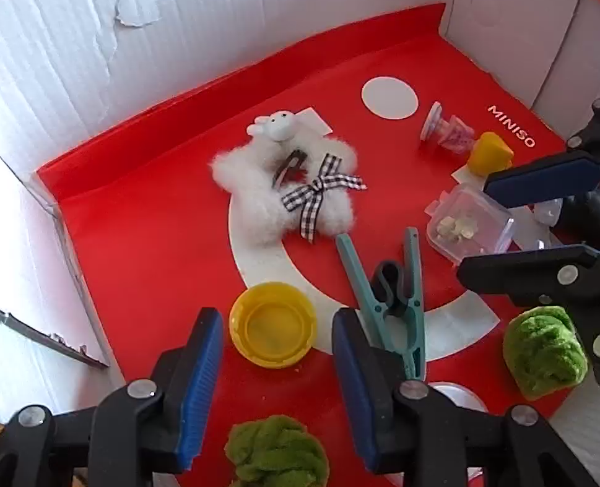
Prompt: From the camera's viewpoint, is the point at (426, 419) closer in than the point at (261, 354)?
Response: Yes.

Prompt: The point at (52, 442) to the point at (426, 419), how far?
Response: Just about 7.8 cm.

Prompt: Please identify which of the point at (90, 249) and the point at (7, 211) is nearest the camera.
Response: The point at (7, 211) is in front.

Prompt: What's the distance to the point at (60, 243) from the camera position?
Response: 14.8 cm.

Prompt: hey which is further back, the point at (221, 4) or the point at (52, 442)
Response: I'd go with the point at (221, 4).

